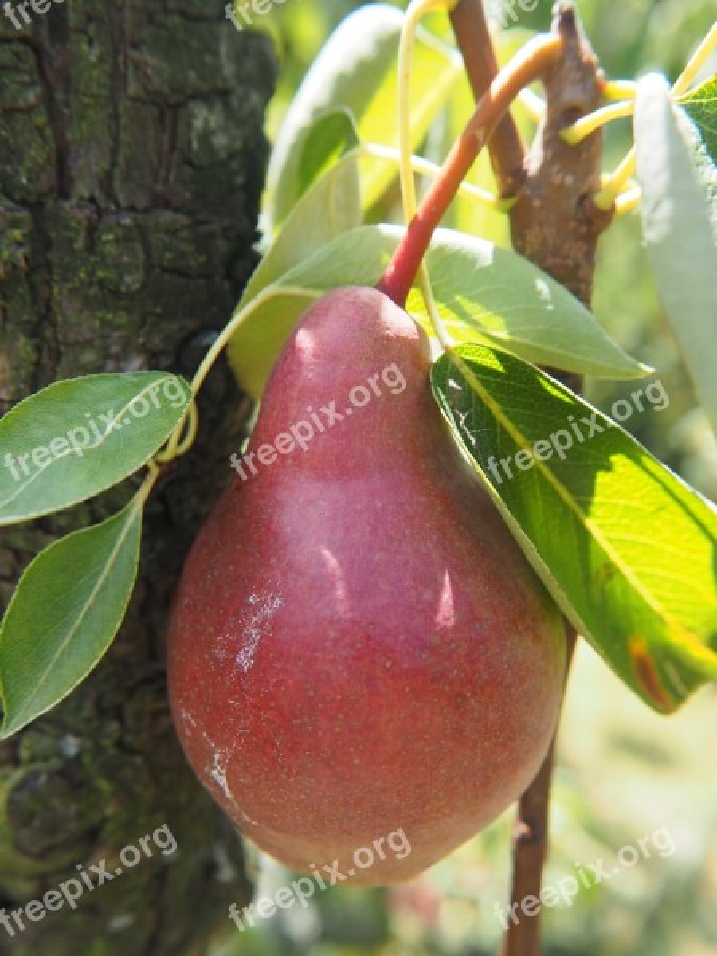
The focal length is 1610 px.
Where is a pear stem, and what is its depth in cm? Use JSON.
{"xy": [464, 163], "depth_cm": 26.8}
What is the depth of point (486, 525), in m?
0.274
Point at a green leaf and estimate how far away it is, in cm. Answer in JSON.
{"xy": [461, 300], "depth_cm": 28.0}
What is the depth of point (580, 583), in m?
0.257
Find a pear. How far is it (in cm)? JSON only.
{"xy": [360, 617], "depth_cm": 25.5}
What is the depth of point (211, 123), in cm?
31.4
